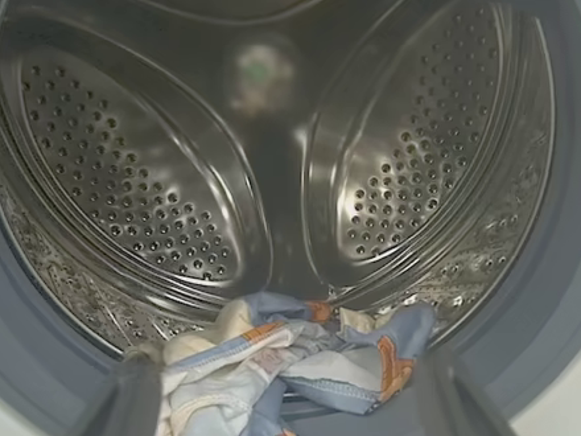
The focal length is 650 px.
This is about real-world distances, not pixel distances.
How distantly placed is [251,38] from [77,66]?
156 mm

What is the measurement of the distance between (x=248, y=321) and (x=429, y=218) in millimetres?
319

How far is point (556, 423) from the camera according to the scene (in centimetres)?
34.0

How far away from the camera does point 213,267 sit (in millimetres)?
672

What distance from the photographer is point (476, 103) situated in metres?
0.633

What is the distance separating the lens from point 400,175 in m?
0.655

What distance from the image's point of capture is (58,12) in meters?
0.582

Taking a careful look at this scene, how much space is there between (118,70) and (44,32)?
6.8 centimetres

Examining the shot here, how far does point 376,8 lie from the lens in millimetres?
598

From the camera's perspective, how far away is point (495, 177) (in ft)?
2.116

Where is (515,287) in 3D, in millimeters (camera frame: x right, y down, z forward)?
(121, 37, 341)

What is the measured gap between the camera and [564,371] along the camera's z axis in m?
0.329

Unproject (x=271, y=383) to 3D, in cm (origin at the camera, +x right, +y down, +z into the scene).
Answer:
(-1.1, 9.9, 37.7)

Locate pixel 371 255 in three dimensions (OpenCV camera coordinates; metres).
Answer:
(0.087, 0.041, 0.684)

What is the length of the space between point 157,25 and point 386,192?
0.866ft

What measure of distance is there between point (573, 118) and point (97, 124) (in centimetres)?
44.3

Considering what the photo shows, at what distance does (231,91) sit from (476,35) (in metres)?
0.229

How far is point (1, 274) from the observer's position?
1.016 feet
